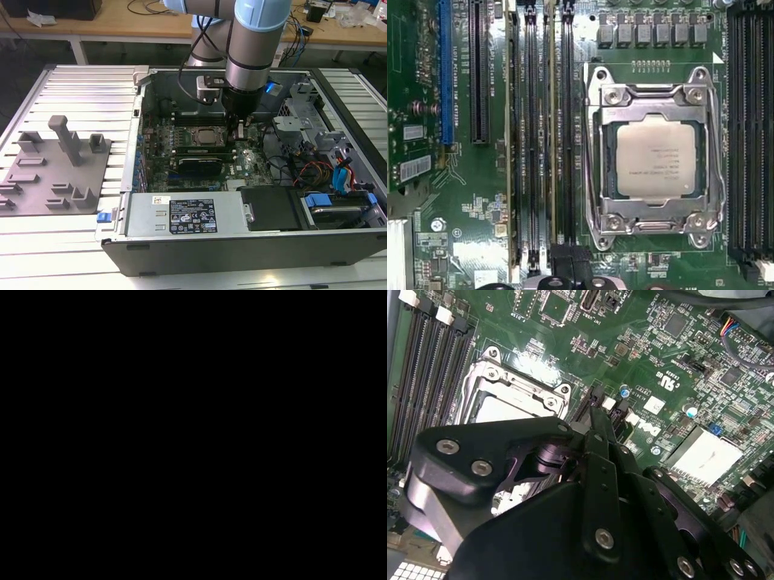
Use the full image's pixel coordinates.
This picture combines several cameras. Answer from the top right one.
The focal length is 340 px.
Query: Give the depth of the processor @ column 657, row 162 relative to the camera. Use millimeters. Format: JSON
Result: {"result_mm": 190}
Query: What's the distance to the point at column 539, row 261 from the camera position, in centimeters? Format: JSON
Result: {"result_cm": 18.8}
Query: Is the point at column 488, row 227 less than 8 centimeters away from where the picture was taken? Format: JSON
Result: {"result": false}
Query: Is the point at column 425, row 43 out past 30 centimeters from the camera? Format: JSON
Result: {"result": false}
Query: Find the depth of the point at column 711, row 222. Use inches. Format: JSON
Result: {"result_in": 7.8}
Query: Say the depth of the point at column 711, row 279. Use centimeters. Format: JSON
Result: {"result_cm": 20.5}
